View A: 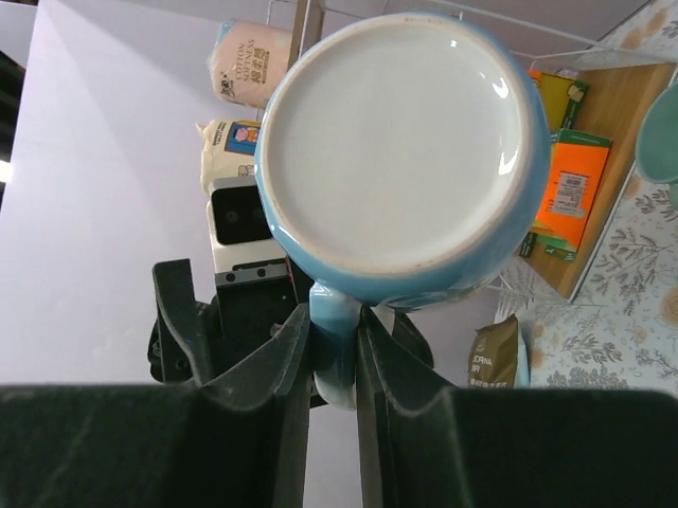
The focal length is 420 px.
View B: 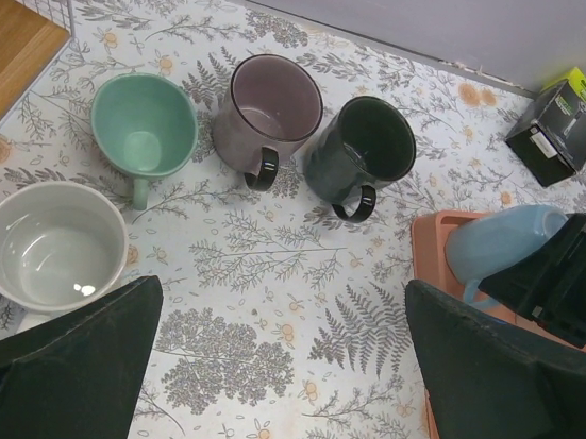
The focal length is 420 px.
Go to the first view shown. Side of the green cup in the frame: right.
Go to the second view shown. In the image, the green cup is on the left.
